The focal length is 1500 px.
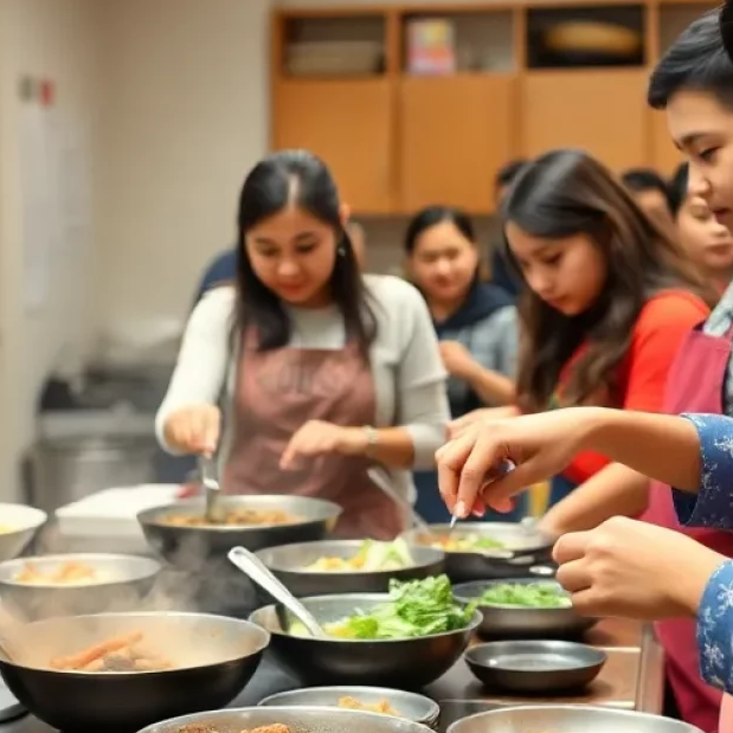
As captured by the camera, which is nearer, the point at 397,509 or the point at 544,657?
the point at 544,657

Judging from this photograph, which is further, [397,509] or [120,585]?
[397,509]

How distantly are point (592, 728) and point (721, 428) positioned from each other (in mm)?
388

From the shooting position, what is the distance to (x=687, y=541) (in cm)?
139

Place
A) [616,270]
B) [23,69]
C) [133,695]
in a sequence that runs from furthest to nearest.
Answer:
[23,69] > [616,270] > [133,695]

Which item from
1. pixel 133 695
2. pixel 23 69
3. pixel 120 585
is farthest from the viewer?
pixel 23 69

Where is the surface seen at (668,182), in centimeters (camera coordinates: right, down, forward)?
(117, -71, 588)

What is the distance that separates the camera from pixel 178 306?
293 inches

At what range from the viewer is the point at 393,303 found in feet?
11.4

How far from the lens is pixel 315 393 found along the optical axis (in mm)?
3397

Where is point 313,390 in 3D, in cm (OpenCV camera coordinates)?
(-12, 5, 340)

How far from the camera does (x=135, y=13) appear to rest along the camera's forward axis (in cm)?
729

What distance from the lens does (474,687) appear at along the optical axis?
213 cm

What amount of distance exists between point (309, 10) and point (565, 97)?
1297 millimetres

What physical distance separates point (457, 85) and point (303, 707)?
18.1 ft

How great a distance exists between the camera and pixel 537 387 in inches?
127

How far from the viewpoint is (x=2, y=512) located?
2807 millimetres

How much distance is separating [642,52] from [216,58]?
200 centimetres

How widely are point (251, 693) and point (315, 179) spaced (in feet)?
4.93

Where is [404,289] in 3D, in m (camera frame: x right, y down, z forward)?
(0.09, -0.18, 3.53)

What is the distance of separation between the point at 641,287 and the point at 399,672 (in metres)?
1.33

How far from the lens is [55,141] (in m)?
6.82
